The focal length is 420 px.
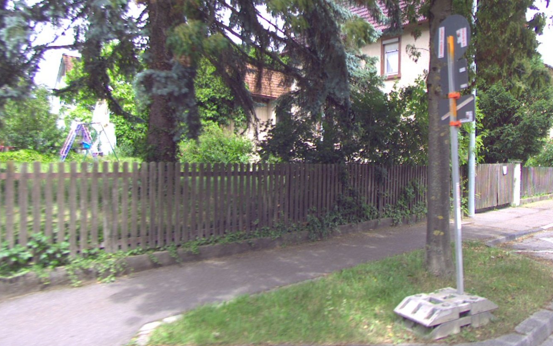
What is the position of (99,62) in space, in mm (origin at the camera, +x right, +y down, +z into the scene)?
(-4131, -2480, 9944)

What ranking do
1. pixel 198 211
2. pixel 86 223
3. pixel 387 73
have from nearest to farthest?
pixel 86 223 < pixel 198 211 < pixel 387 73

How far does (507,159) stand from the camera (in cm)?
1519

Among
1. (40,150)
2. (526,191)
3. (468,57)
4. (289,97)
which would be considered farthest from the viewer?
(40,150)

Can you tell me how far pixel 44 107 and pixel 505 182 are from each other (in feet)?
67.9

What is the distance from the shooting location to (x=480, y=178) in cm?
1186

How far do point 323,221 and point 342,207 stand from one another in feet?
2.38

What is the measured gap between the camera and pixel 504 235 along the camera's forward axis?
8004mm

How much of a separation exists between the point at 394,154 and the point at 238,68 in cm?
384

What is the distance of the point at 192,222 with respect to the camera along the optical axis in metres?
6.22

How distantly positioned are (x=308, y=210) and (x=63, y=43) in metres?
4.54

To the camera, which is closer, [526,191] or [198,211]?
[198,211]

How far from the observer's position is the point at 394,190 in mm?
9007

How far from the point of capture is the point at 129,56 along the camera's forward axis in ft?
19.7

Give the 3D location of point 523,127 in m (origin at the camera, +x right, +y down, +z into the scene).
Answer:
(8.37, -1.46, 13.65)

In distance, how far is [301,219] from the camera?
714cm

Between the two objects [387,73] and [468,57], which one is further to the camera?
[387,73]

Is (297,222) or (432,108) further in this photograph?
(432,108)

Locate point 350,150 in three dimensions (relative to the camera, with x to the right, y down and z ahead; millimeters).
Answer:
(1429, -418, 7947)

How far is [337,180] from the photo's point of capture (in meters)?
7.71

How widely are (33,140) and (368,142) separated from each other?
18.2m

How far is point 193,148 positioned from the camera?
63.8 feet

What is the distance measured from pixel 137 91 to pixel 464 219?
8435 millimetres
